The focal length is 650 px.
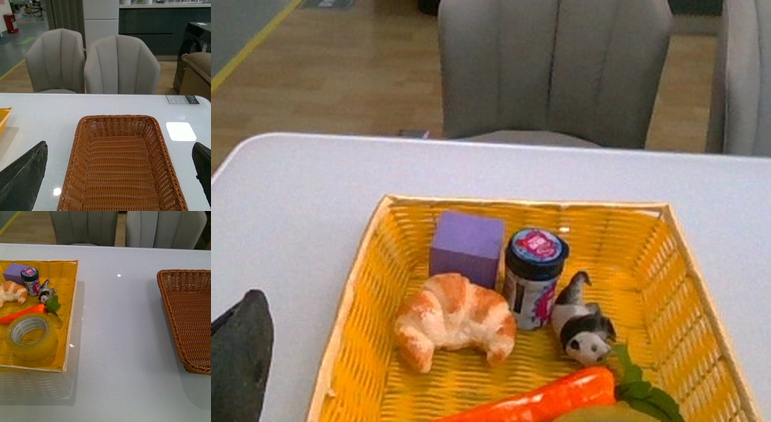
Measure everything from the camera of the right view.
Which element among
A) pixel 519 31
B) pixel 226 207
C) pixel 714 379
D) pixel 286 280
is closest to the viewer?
pixel 714 379

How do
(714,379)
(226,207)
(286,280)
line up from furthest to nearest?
(226,207)
(286,280)
(714,379)

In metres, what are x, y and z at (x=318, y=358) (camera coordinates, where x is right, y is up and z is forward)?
(-0.144, -0.122, 0.536)

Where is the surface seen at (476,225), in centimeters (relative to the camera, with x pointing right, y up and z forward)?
(-1.3, -1.3, 57.4)

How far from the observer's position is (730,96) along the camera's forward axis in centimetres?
106.6

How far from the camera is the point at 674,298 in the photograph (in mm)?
550

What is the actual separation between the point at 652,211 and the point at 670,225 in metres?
0.025

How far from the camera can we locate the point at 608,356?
0.504 meters

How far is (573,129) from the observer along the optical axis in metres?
1.362

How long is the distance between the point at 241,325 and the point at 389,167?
0.723m

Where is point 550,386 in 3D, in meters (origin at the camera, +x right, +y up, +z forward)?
(0.042, -0.126, 0.471)

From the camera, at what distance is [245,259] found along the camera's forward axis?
0.645 metres

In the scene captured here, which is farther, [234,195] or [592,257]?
[234,195]

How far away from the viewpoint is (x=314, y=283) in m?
0.615

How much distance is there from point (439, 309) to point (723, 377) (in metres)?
0.213

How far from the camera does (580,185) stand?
780mm

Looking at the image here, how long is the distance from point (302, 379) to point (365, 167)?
0.342 m

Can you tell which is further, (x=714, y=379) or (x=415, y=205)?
(x=415, y=205)

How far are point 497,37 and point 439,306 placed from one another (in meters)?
0.874

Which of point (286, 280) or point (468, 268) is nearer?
point (468, 268)

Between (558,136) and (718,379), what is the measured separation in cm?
95.4

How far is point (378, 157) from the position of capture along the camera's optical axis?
821 mm

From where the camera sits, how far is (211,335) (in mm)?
86
